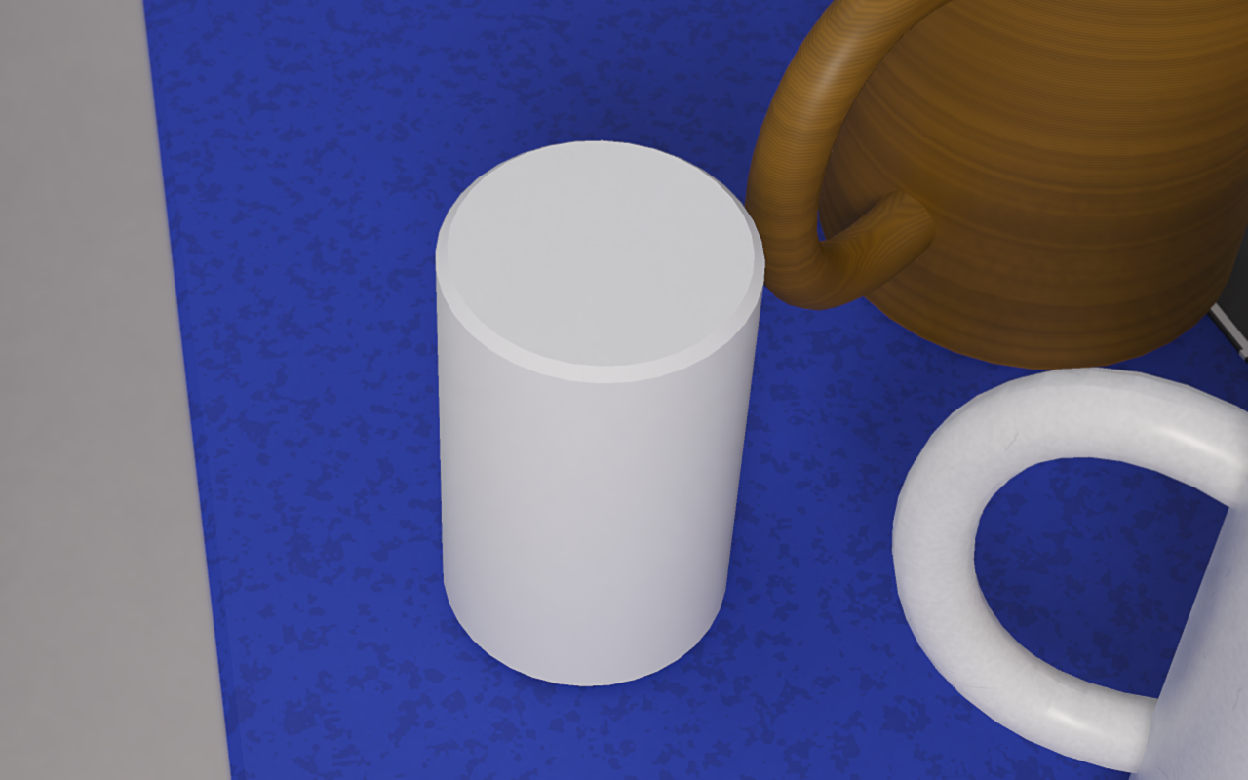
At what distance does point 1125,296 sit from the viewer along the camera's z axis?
1.247ft

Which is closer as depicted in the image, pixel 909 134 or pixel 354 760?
pixel 354 760

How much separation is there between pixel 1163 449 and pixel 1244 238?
0.479 feet

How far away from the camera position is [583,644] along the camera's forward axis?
0.34 metres

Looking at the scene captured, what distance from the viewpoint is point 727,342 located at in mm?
305

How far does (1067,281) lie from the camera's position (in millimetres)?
376

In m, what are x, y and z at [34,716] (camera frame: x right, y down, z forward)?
(-0.256, 0.142, 1.103)

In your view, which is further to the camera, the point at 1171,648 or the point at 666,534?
the point at 1171,648

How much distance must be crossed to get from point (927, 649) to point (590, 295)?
62mm

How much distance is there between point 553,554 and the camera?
328mm

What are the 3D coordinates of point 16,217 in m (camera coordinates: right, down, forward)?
(-0.309, -0.088, 1.292)

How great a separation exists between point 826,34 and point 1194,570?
0.10 m

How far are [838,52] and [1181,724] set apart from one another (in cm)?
9.6

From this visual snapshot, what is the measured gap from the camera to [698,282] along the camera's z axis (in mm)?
309

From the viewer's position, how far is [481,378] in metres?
0.31

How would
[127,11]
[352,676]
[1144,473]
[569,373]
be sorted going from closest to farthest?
[569,373] < [352,676] < [1144,473] < [127,11]

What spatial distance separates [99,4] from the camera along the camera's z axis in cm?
139.7
